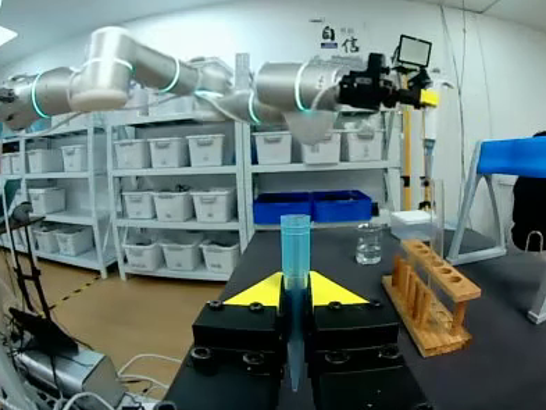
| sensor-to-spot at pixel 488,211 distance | 2.41 metres. |
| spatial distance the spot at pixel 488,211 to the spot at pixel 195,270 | 2.85 metres. |
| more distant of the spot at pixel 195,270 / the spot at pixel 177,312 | The spot at pixel 195,270. |
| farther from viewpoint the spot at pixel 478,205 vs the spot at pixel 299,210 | The spot at pixel 478,205. |
